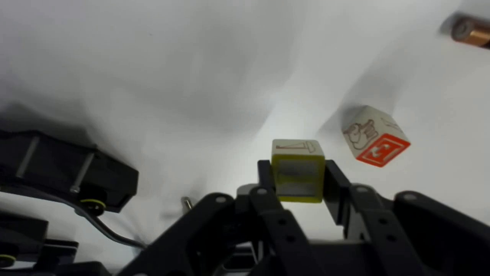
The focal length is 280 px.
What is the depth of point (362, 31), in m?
0.169
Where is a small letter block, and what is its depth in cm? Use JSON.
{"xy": [297, 174], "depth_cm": 16.0}
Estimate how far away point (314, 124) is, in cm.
22.1
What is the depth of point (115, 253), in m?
0.345
